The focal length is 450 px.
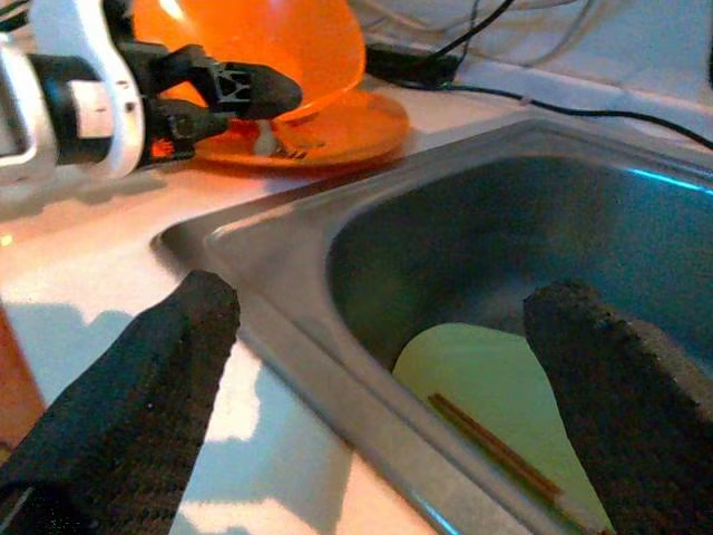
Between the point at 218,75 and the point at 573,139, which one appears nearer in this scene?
the point at 218,75

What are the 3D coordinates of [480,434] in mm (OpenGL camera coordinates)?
(95, -133, -338)

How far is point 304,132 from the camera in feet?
1.172

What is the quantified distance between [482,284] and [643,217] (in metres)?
0.152

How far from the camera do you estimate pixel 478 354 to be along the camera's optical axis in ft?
1.300

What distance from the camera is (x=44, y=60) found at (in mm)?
201

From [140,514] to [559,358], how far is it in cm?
7.8

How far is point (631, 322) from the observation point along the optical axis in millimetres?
76

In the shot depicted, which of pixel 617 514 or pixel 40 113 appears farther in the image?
pixel 40 113

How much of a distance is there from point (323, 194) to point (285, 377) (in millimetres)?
155

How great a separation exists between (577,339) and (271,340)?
12.0 centimetres

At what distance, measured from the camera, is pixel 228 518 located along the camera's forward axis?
0.395 feet

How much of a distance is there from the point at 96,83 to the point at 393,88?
408mm

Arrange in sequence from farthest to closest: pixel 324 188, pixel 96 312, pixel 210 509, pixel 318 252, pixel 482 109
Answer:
pixel 482 109 → pixel 324 188 → pixel 318 252 → pixel 96 312 → pixel 210 509

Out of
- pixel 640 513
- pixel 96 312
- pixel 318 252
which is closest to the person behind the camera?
pixel 640 513

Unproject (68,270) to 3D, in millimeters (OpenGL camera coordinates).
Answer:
(-132, -5, -206)

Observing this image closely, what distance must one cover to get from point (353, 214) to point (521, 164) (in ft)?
0.655

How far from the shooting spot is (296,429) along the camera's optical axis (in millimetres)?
144

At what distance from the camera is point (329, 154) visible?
0.997ft

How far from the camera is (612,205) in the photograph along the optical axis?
1.332 ft

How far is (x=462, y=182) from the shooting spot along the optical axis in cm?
37.0

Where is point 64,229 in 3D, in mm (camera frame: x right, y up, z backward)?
(-153, 16, -234)
